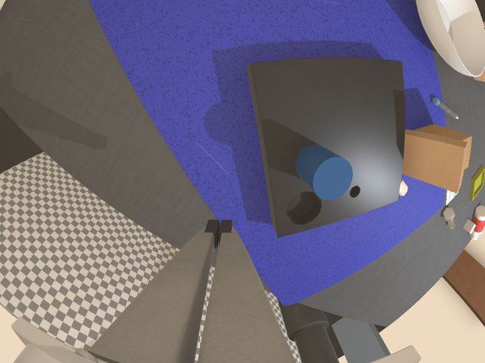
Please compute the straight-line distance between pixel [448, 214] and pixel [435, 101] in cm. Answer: 24.7 cm
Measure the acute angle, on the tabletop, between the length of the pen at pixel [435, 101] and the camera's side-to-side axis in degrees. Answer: 9°
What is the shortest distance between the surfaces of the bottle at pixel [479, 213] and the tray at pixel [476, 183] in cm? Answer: 9.1 cm
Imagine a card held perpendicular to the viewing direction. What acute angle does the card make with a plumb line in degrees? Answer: 67°
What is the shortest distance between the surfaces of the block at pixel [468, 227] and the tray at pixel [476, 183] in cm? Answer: 9.3 cm
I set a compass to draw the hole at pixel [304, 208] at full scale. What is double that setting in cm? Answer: 3.9 cm
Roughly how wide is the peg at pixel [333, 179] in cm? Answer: 3.6 cm
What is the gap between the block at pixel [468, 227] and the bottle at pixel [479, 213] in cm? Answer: 1.3 cm
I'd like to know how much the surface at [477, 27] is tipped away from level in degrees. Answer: 82°
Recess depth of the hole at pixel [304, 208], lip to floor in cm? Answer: 1.7 cm
